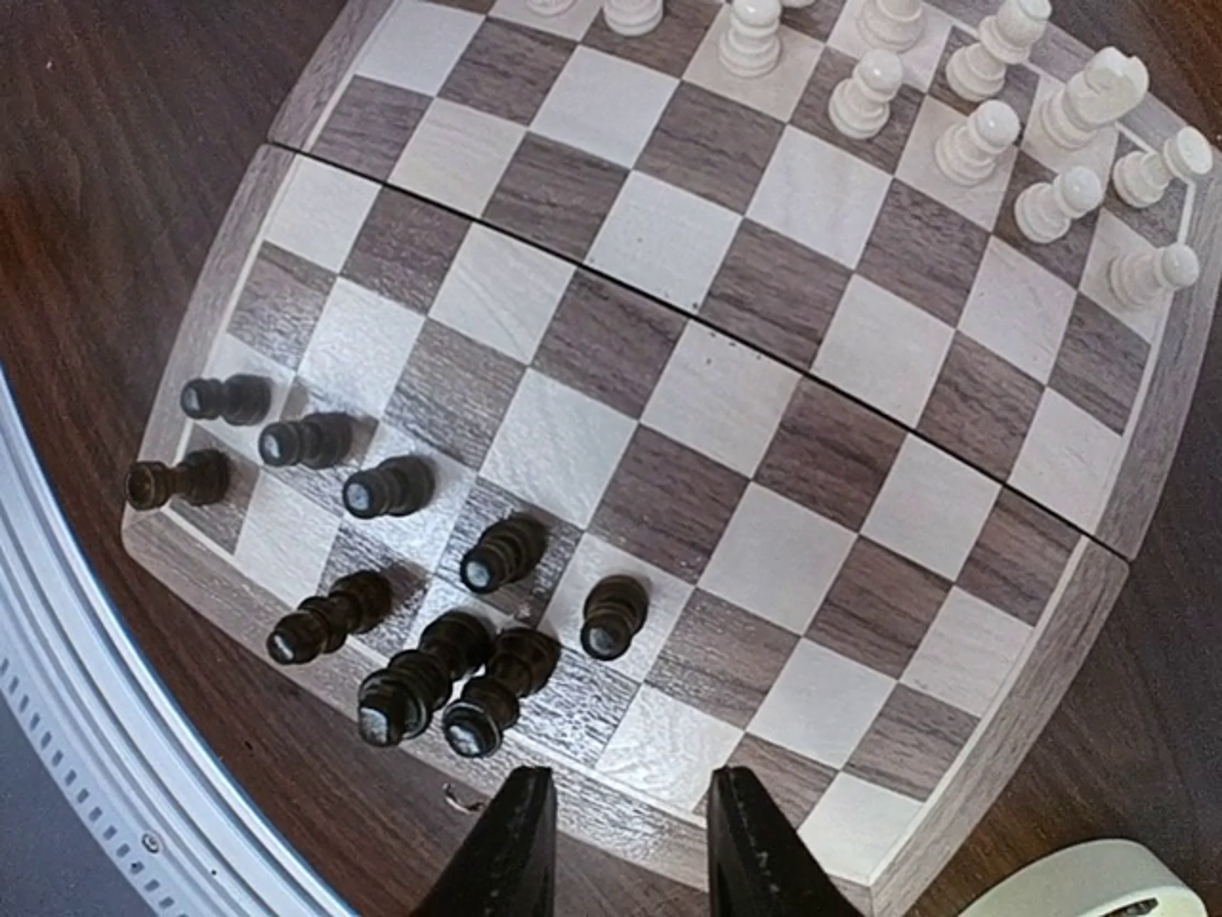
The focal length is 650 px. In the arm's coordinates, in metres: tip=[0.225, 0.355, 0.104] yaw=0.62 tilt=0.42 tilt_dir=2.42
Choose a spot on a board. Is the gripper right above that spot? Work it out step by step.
Board: at (783, 377)
Where the gripper would land: (657, 666)
Error right in the image ≈ 0.033 m
Error up in the image ≈ 0.072 m
Image right, in the arm's axes = (cos(yaw), sin(yaw)) = (cos(0.62), sin(0.62)) = (0.814, 0.581)
Image up, in the arm's axes = (-sin(yaw), cos(yaw)) = (-0.581, 0.814)
Move = error right × image right + error up × image up = 0.033 × (0.814, 0.581) + 0.072 × (-0.581, 0.814) = (-0.015, 0.078) m
New position = tip + move = (0.225, 0.355) + (-0.015, 0.078) = (0.210, 0.433) m
Distance to move = √((-0.015)² + 0.078²) = 0.079 m
Lined up (within 0.02 m)? 0.079 ≥ 0.02, so no
